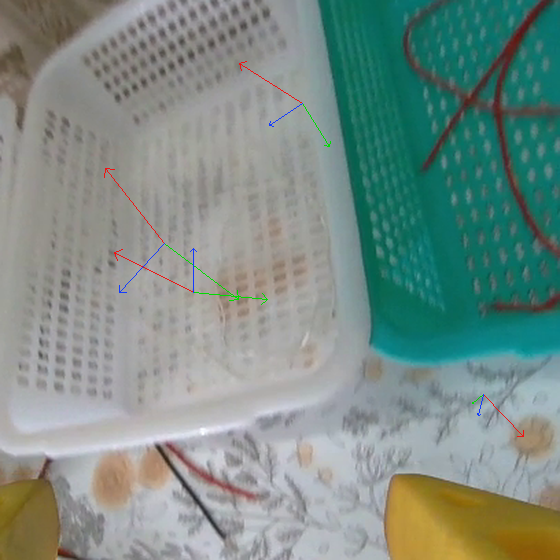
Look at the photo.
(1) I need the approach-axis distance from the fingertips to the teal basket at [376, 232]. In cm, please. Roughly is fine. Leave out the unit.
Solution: 19
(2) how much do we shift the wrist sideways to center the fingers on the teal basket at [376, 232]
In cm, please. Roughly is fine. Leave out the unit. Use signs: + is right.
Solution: 8
